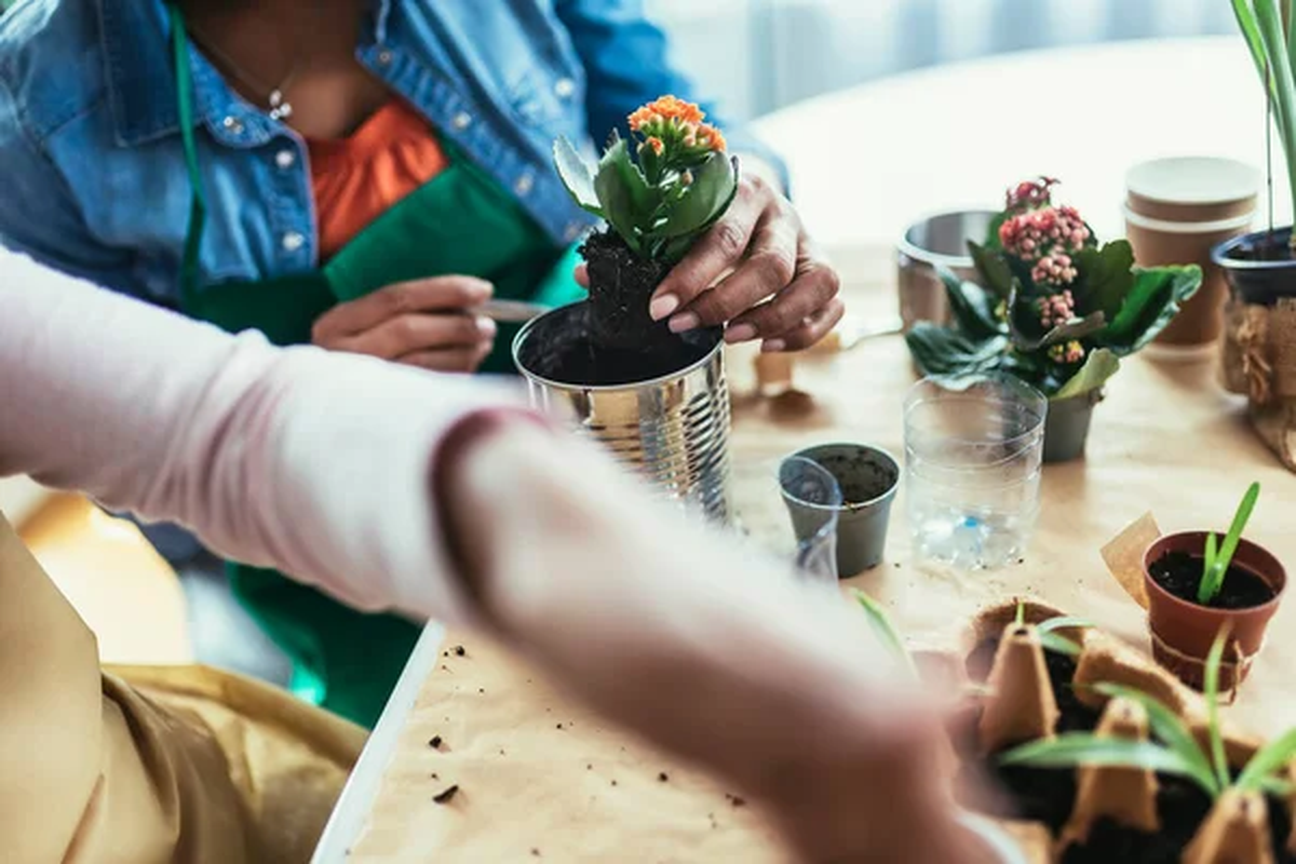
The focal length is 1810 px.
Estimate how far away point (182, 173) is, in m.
1.054
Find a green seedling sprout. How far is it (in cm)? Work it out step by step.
Position in the image: (1223, 551)
Edge pixels: (1202, 603), (1256, 484)
Span in pixels = √((1256 - 1202)² + (603 - 484)²) = 131 px
True span ≈ 5.7 cm
Depth = focal length · true span / span in pixels = 1810 · 5.7 / 131 = 78.8 cm
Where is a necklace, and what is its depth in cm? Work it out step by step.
Position in the image: (251, 81)
Edge pixels: (189, 29), (290, 102)
Span in pixels = √((290 - 189)² + (102 - 29)²) = 125 px
True span ≈ 7.4 cm
Depth = focal length · true span / span in pixels = 1810 · 7.4 / 125 = 107.2 cm
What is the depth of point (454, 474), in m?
0.579
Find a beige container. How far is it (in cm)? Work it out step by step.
Position in the image: (1191, 230)
Edge pixels: (1189, 156), (1193, 346)
Span in pixels = √((1193 - 1189)² + (346 - 156)²) = 190 px
True span ≈ 10.7 cm
Depth = focal length · true span / span in pixels = 1810 · 10.7 / 190 = 101.9 cm
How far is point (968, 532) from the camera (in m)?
0.909
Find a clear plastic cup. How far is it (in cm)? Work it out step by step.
Position in the image: (973, 469)
Edge pixels: (968, 569), (977, 379)
Span in pixels = √((977 - 968)² + (569 - 379)²) = 190 px
True span ≈ 9.5 cm
Depth = focal length · true span / span in pixels = 1810 · 9.5 / 190 = 90.5 cm
